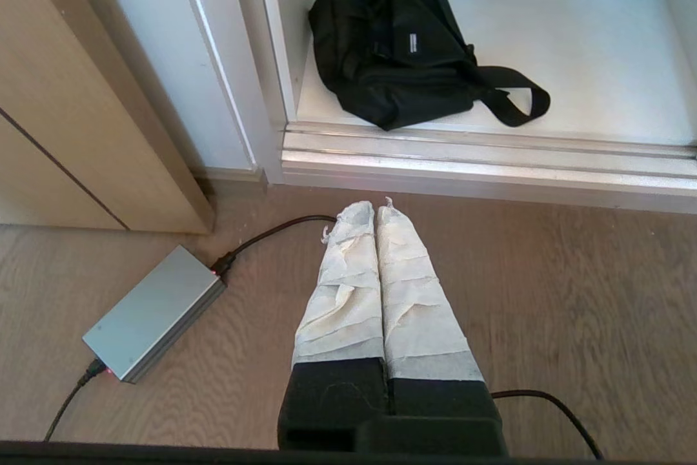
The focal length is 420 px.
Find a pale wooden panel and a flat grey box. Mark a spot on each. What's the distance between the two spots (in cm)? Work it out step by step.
Pale wooden panel: at (46, 130), depth ≈ 50.6 cm
Flat grey box: at (151, 314), depth ≈ 68.5 cm
Offset in the image plane ≈ 26.2 cm
Depth offset = 68.5 - 50.6 = 17.9 cm
Straight-line distance = √(offset in the image plane² + depth offset²) = √(26.2² + 17.9²) = 31.7 cm
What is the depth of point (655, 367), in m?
0.68
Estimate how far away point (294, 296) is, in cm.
74.8
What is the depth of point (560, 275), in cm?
75.0
